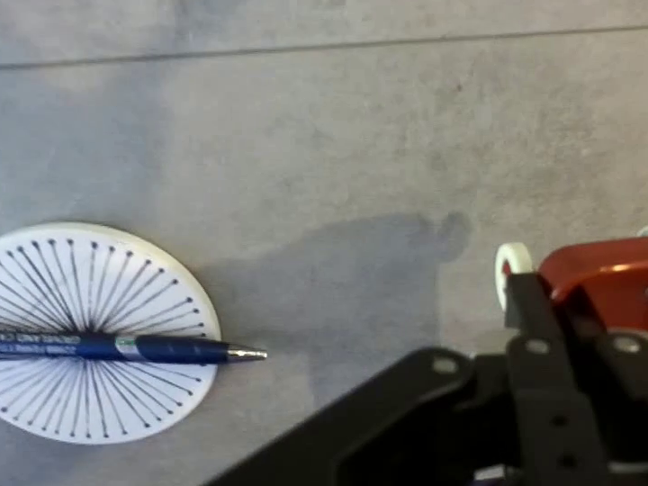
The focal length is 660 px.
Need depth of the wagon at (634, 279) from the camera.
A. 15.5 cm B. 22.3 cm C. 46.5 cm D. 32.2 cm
A
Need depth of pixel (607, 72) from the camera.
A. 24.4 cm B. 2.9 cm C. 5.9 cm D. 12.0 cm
A
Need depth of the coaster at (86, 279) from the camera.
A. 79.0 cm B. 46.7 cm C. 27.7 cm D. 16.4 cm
C
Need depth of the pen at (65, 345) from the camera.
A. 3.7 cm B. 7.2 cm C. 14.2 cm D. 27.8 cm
D
